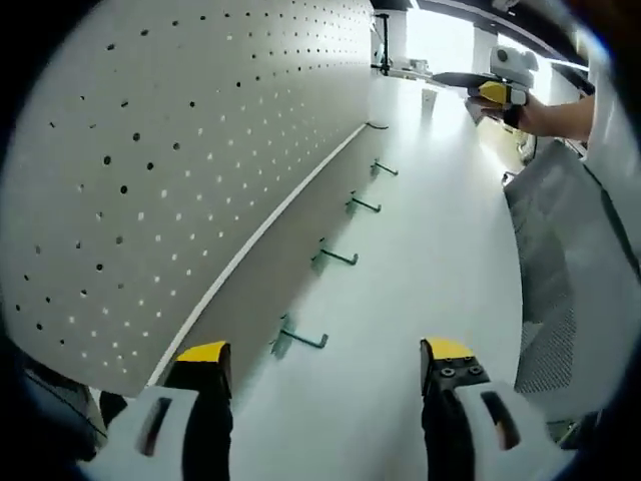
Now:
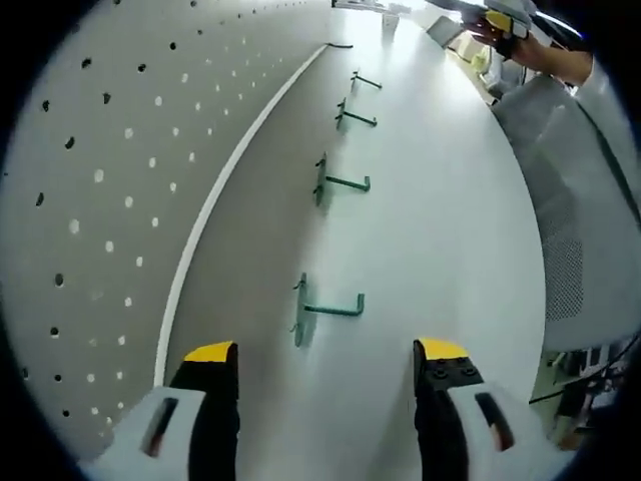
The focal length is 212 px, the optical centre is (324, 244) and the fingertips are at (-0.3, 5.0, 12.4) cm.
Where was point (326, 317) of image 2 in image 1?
[297, 343]
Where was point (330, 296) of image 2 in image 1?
[303, 330]
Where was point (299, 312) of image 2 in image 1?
[280, 333]
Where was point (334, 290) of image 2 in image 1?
[308, 327]
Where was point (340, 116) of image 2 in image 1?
[349, 202]
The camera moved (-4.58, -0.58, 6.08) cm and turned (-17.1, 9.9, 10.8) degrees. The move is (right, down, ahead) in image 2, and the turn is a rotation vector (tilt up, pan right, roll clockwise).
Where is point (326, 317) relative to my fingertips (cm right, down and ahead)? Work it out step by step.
Match in image 1: (297, 343)
Lens distortion: small
With the camera's turn undone = (297, 343) rotated by (17.1, -9.9, -10.8) degrees = (275, 282)
Disparity in x = 275 - 326 = -51 px
Pixels from centre = 275 - 324 = -49 px
Depth = (focal length * move right - pixels from centre * move ahead) / disparity = (212 * (-4.58) - (-49) * 6.08) / (-51) = (-970.96 - (-297.92)) / (-51) = -673.04 / (-51) = 13.2 cm
Right of the camera: about 0.1 cm
Down from the camera: about 4.7 cm
Offset = (right, down, depth) - fingertips = (0.1, 4.7, 13.2) - (-0.3, 5.0, 12.4) = (0.4, -0.3, 0.8) cm
Between the fingers? maybe
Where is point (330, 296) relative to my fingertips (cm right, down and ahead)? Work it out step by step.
Match in image 1: (303, 330)
Lens distortion: small
With the camera's turn undone = (303, 330) rotated by (17.1, -9.9, -10.8) degrees = (278, 270)
Disparity in x = 278 - 330 = -52 px
Pixels from centre = 278 - 324 = -46 px
Depth = (focal length * move right - pixels from centre * move ahead) / disparity = (212 * (-4.58) - (-46) * 6.08) / (-52) = (-970.96 - (-279.68)) / (-52) = -691.28 / (-52) = 13.3 cm
Right of the camera = (x - centre x) * depth / focal length = (330 - 324) * 13.3 / 212 = 0.4 cm
Down from the camera = (y - centre y) * depth / focal length = (296 - 244) * 13.3 / 212 = 3.3 cm
Offset = (right, down, depth) - fingertips = (0.4, 3.3, 13.3) - (-0.3, 5.0, 12.4) = (0.7, -1.7, 0.9) cm
Between the fingers? maybe
